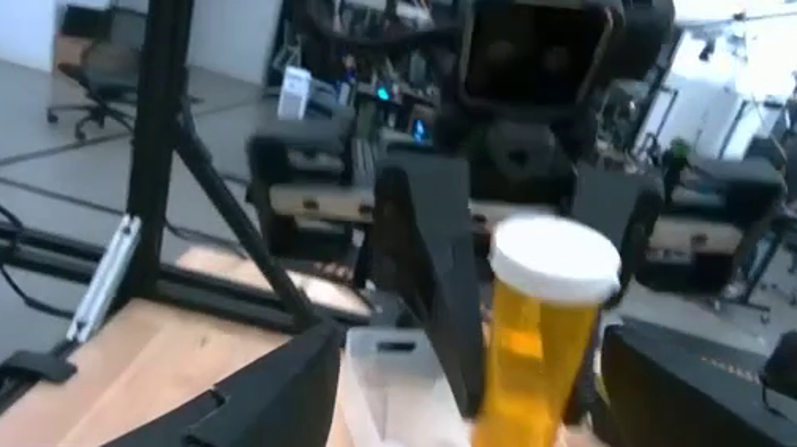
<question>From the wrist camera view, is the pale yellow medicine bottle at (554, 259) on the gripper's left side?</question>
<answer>no</answer>
